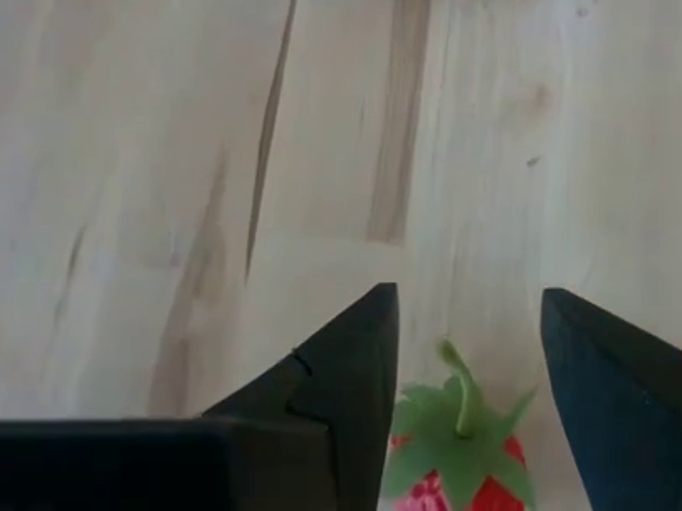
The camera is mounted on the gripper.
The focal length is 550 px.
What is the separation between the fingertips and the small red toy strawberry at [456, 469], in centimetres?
3.4cm

